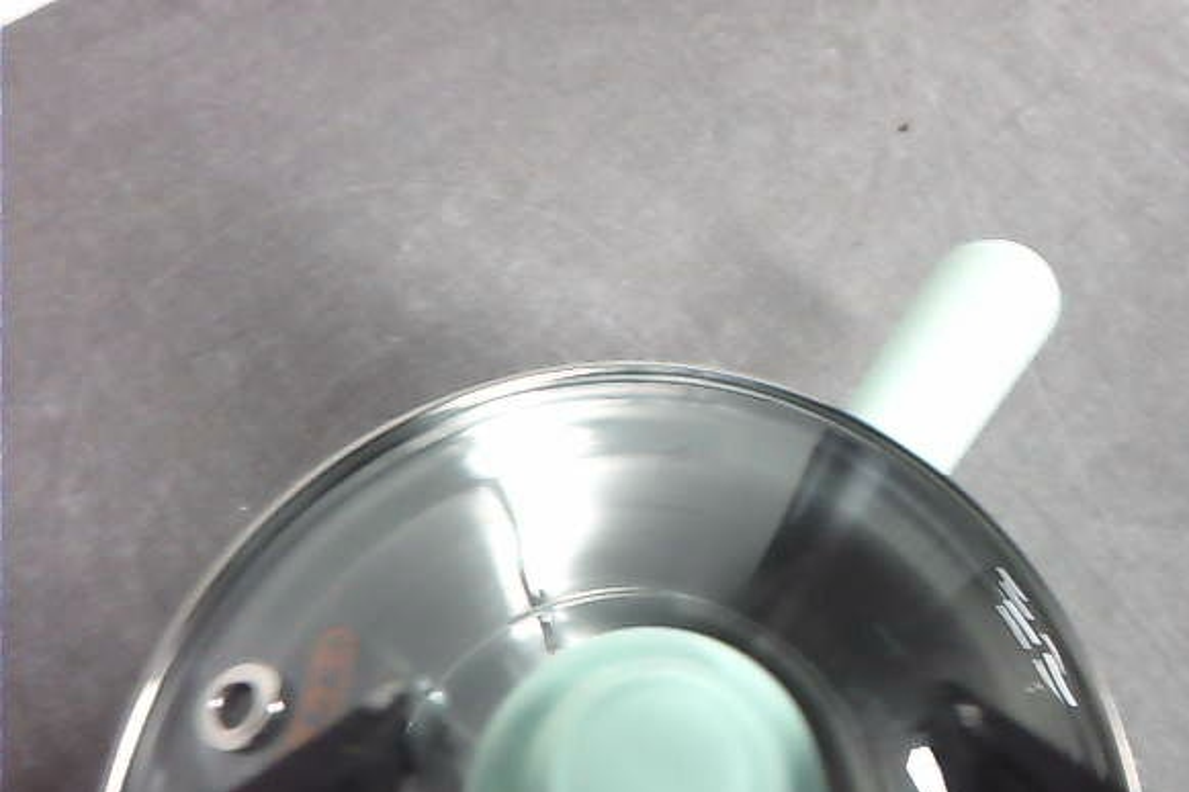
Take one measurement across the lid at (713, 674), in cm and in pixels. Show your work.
Physical size ≈ 14.8 cm
Edges: (152, 674), (1079, 674)
Size in pixels = 1079 - 152 = 927 px
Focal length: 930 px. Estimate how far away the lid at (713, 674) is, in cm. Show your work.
Depth = focal length × physical size / size in pixels = 930 × 14.8 / 927 = 14.8 cm
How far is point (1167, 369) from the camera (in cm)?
35.8
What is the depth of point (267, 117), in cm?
37.2
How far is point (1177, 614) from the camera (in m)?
0.32
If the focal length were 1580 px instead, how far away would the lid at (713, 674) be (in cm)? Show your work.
Depth = focal length × physical size / size in pixels = 1580 × 14.8 / 927 = 25.2 cm
